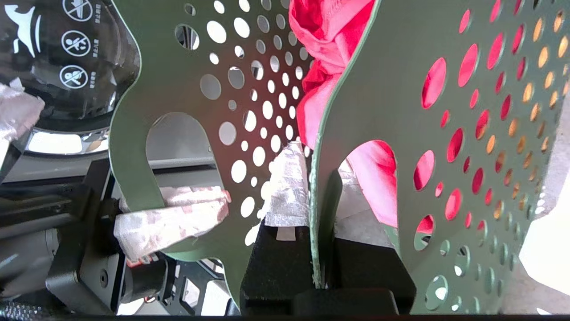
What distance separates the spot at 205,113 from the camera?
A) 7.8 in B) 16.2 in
A)

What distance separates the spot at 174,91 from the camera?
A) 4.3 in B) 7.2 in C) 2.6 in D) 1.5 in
B)

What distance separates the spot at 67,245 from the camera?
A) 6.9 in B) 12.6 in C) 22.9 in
A)

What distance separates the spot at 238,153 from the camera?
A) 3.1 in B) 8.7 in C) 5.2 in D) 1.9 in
B)

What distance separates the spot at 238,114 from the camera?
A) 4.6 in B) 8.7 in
B)

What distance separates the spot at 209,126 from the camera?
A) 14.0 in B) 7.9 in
B)

